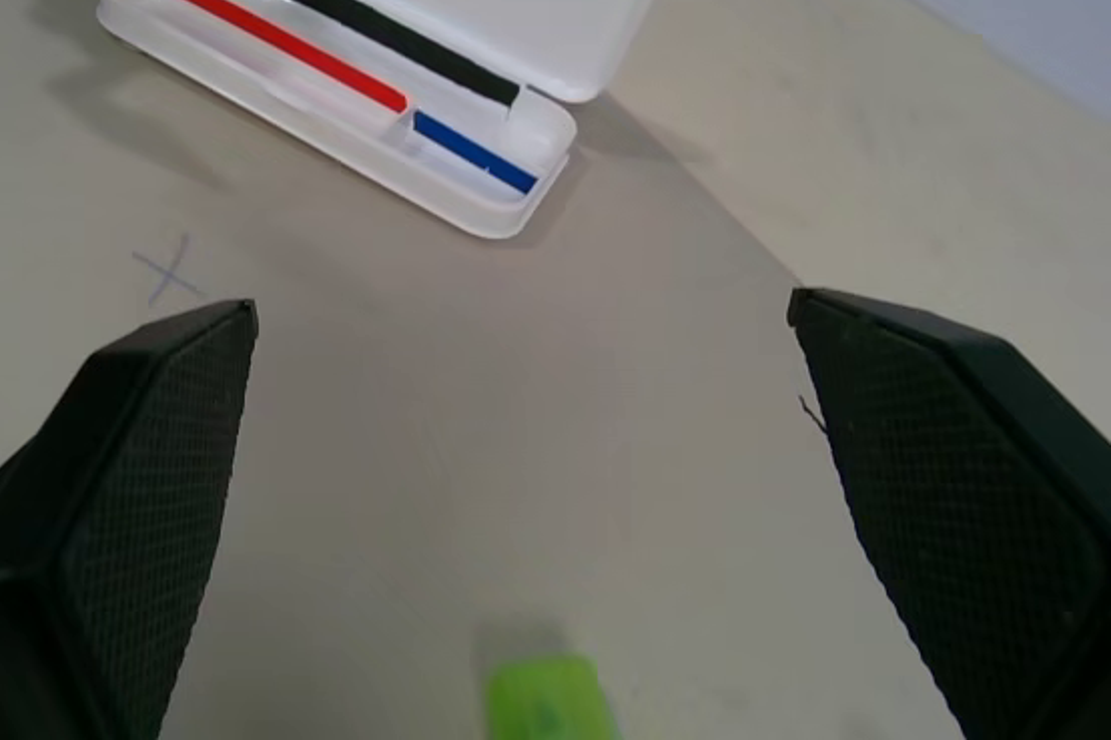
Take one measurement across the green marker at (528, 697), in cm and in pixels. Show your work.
Physical size ≈ 2.9 cm
Edges: (488, 697), (602, 697)
Apparent size = 602 − 488 = 114 px
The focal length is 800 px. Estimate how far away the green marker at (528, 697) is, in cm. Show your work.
Distance from the camera = focal length × physical size / apparent size = 800 × 2.9 / 114 = 20.4 cm
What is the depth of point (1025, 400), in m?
0.067
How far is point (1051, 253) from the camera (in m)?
0.418
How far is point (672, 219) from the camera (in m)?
0.362
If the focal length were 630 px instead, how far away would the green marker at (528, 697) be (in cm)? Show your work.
Distance from the camera = focal length × physical size / apparent size = 630 × 2.9 / 114 = 16.0 cm
